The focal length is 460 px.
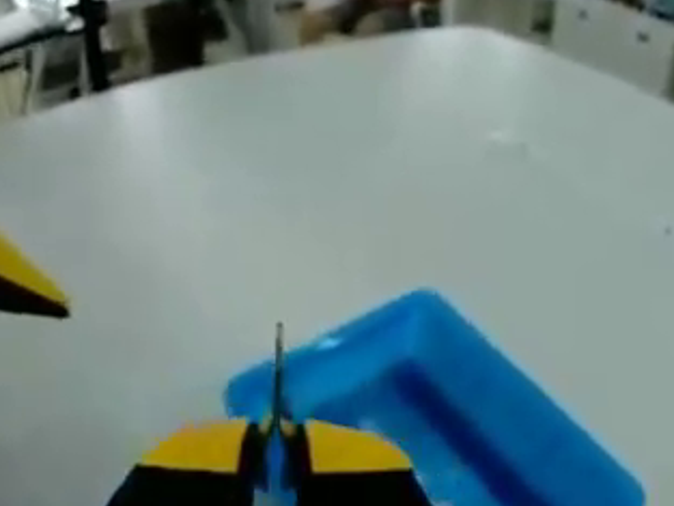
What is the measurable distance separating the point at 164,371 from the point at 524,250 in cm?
28.9

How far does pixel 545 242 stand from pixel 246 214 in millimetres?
261

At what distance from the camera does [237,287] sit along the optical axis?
0.31 metres

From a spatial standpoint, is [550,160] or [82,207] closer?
[82,207]

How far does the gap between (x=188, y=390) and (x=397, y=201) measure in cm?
24.7

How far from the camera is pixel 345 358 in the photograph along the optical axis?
0.23 metres

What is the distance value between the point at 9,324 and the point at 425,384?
0.919 feet

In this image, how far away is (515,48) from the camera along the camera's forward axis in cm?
90.9

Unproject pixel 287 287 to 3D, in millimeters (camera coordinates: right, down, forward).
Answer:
(-34, 24, 317)

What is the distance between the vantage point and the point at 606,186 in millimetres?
451

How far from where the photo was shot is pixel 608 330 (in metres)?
0.29

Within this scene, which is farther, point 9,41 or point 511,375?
point 9,41

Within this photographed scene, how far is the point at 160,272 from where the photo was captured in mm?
318

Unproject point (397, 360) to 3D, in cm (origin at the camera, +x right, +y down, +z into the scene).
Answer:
(3.6, 6.3, 26.1)

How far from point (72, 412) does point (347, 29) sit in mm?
1985

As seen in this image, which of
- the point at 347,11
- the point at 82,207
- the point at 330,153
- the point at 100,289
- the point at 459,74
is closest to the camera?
the point at 100,289

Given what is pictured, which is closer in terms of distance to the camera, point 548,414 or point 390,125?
point 548,414

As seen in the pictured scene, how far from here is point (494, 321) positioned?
30.1 centimetres

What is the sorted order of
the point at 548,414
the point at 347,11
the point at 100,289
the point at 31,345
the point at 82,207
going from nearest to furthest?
the point at 548,414 → the point at 31,345 → the point at 100,289 → the point at 82,207 → the point at 347,11

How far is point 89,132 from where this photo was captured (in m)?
0.49

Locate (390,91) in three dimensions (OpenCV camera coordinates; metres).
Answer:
(0.081, -0.228, 0.622)

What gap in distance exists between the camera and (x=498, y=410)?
0.709 ft

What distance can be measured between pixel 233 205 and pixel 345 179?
0.11 metres
